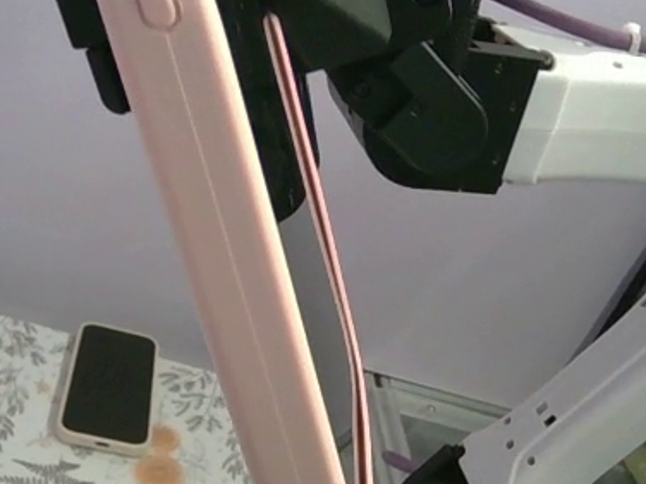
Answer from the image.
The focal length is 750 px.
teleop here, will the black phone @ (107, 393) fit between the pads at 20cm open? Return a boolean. True
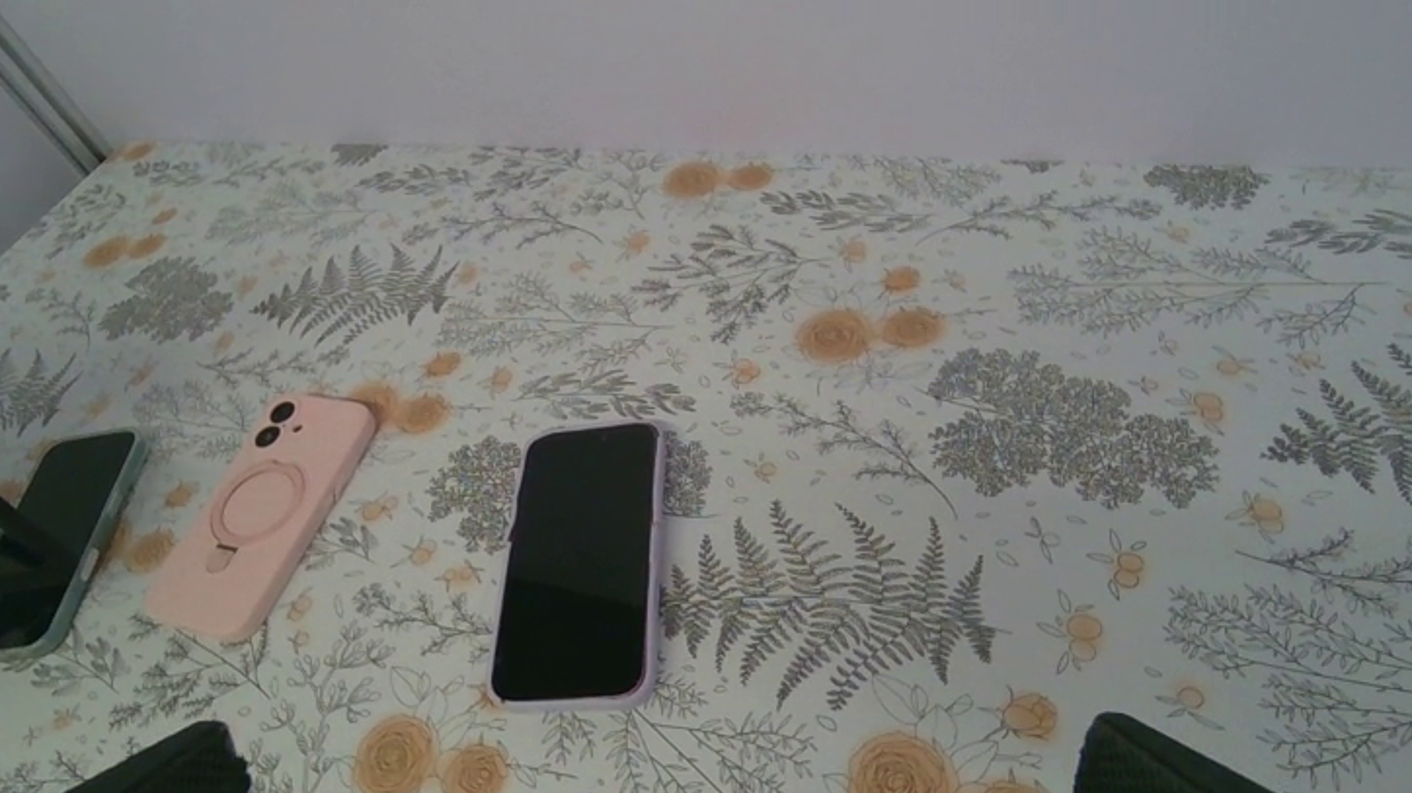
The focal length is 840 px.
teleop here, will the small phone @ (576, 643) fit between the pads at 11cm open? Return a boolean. True
